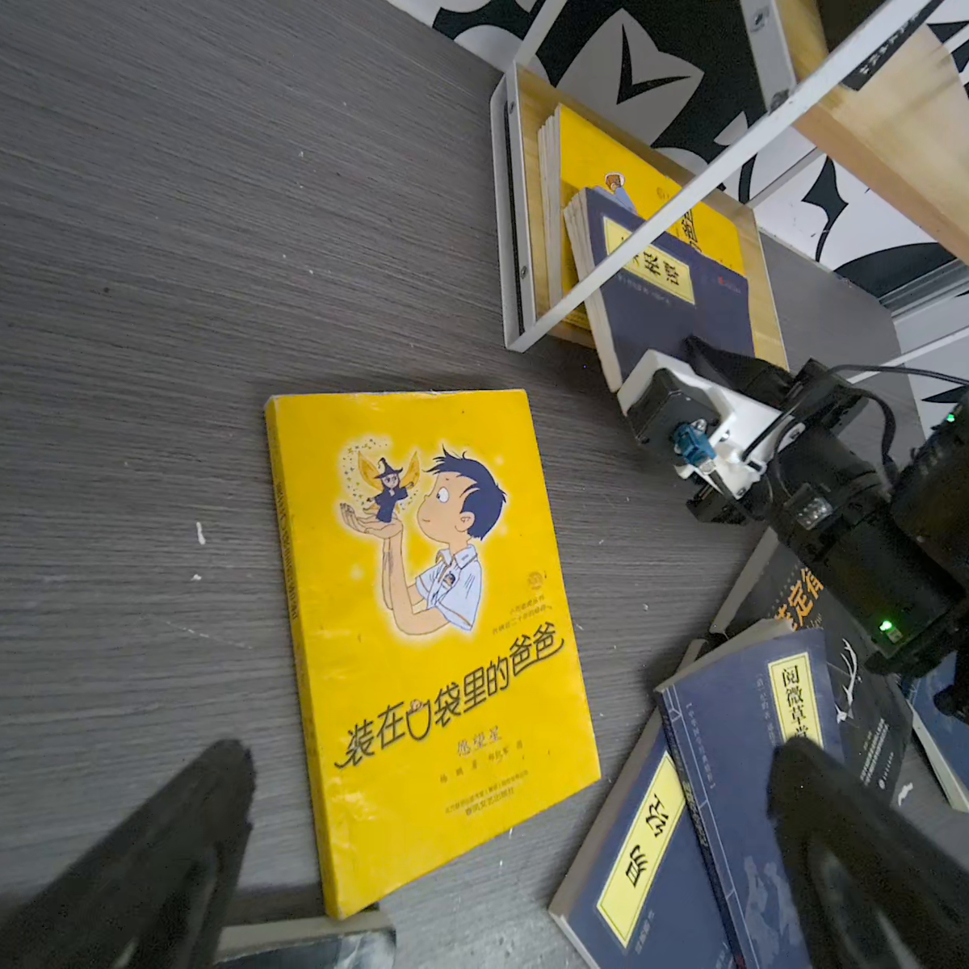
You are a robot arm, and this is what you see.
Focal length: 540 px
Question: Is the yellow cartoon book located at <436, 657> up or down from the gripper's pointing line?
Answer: Down.

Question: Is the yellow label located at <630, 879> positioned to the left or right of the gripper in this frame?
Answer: Right.

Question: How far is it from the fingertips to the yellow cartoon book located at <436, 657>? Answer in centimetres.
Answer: ~18cm.

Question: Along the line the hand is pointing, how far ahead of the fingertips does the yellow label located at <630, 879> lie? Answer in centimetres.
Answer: ~11cm.

